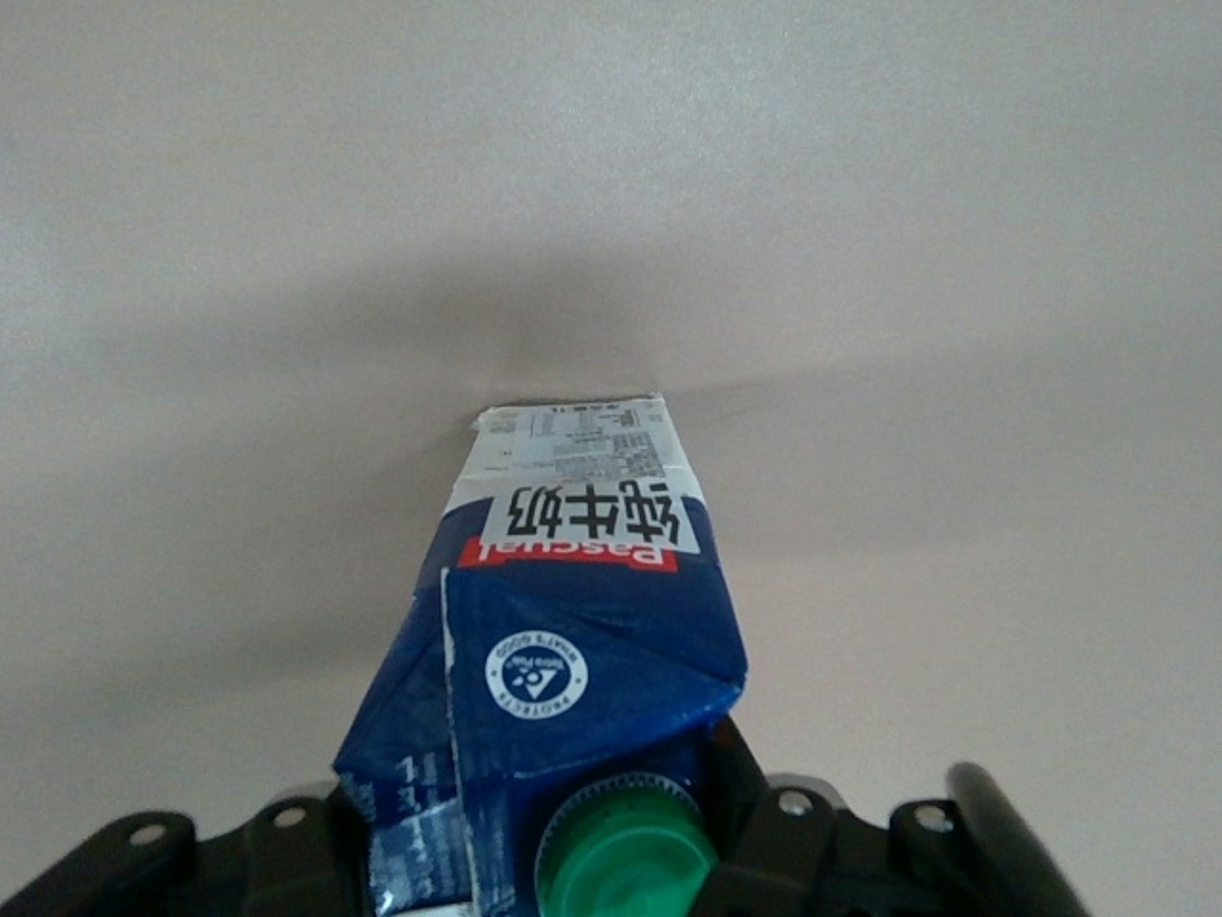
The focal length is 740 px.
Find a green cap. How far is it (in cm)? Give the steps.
Location: (625, 851)
Edge pixels: (541, 845), (711, 845)
Size in pixels = 711 - 541 = 170 px
True size ≈ 2.7 cm
Depth = focal length × true size / size in pixels = 740 × 2.7 / 170 = 11.8 cm
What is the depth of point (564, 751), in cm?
12.1
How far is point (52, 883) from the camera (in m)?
0.10
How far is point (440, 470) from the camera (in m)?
0.30
